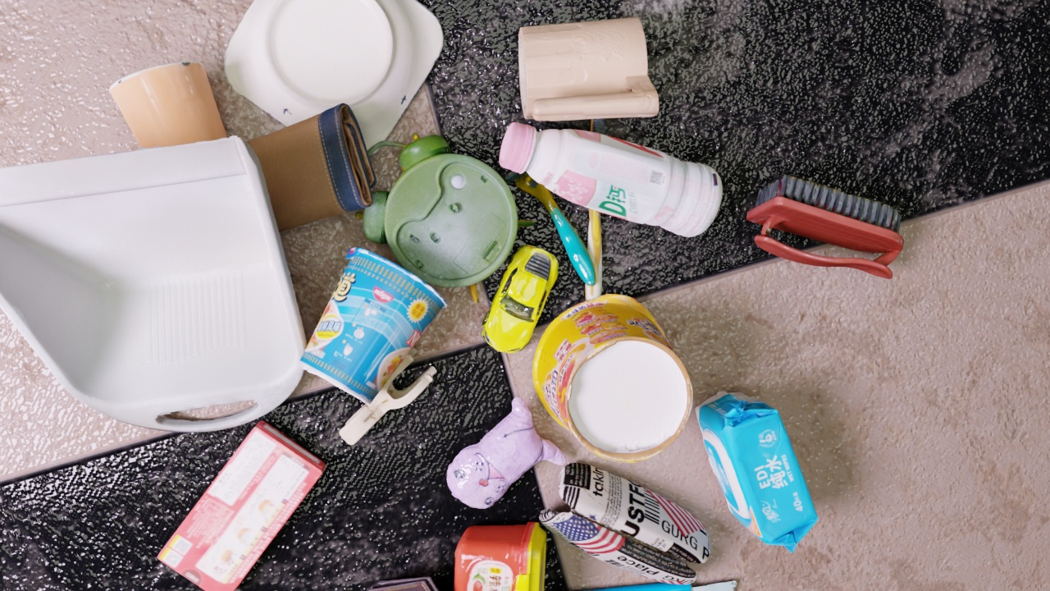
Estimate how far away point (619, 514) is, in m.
0.68
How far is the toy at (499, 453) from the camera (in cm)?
70.8
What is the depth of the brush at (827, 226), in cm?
71.0
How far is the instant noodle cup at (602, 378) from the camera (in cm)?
67.1
